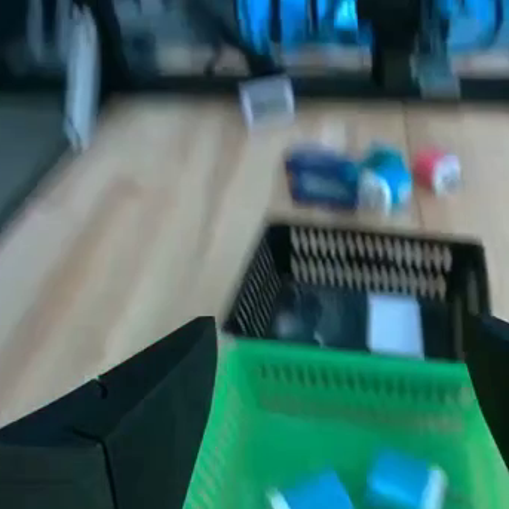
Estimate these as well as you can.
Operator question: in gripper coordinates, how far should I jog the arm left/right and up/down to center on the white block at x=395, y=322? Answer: Right by 2 in and down by 4 in.
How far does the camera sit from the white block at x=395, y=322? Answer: 13 in.
